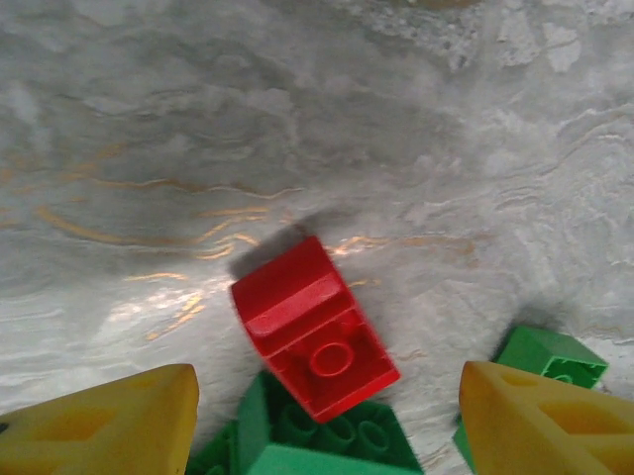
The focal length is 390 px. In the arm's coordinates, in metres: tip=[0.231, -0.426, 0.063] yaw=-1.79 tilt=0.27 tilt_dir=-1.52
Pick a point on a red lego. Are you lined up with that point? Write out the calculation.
Red lego: pixel (304, 322)
Going straight down, the gripper lands at: (308, 334)
Offset right in the image ≈ -0.001 m
Offset up in the image ≈ 0.004 m
Image right, in the arm's axes = (cos(yaw), sin(yaw)) = (cos(-1.79), sin(-1.79)) = (-0.217, -0.976)
Image up, in the arm's axes = (-sin(yaw), cos(yaw)) = (0.976, -0.217)
Move = offset right × image right + offset up × image up = -0.001 × (-0.217, -0.976) + 0.004 × (0.976, -0.217) = (0.004, 0.000) m
Goal = tip + move = (0.231, -0.426) + (0.004, 0.000) = (0.235, -0.426) m
Distance to move = √(0.004² + 0.000²) = 0.004 m
Lined up (within 0.02 m)? 0.004 < 0.02, so yes
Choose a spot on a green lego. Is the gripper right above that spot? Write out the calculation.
Green lego: pixel (280, 440)
Going straight down, the gripper lands at: (308, 334)
Offset right in the image ≈ -0.010 m
Offset up in the image ≈ -0.041 m
Image right, in the arm's axes = (cos(yaw), sin(yaw)) = (cos(-1.79), sin(-1.79)) = (-0.217, -0.976)
Image up, in the arm's axes = (-sin(yaw), cos(yaw)) = (0.976, -0.217)
Move = offset right × image right + offset up × image up = -0.010 × (-0.217, -0.976) + (-0.041) × (0.976, -0.217) = (-0.038, 0.019) m
Goal = tip + move = (0.231, -0.426) + (-0.038, 0.019) = (0.193, -0.407) m
Distance to move = √((-0.038)² + 0.019²) = 0.042 m
Lined up (within 0.02 m)? 0.042 ≥ 0.02, so no
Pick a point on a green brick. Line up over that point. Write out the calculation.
Green brick: pixel (216, 459)
Going straight down, the gripper lands at: (308, 334)
Offset right in the image ≈ -0.033 m
Offset up in the image ≈ -0.064 m
Image right, in the arm's axes = (cos(yaw), sin(yaw)) = (cos(-1.79), sin(-1.79)) = (-0.217, -0.976)
Image up, in the arm's axes = (-sin(yaw), cos(yaw)) = (0.976, -0.217)
Move = offset right × image right + offset up × image up = -0.033 × (-0.217, -0.976) + (-0.064) × (0.976, -0.217) = (-0.055, 0.046) m
Goal = tip + move = (0.231, -0.426) + (-0.055, 0.046) = (0.176, -0.380) m
Distance to move = √((-0.055)² + 0.046²) = 0.072 m
Lined up before the move (within 0.02 m)? 0.072 ≥ 0.02, so no
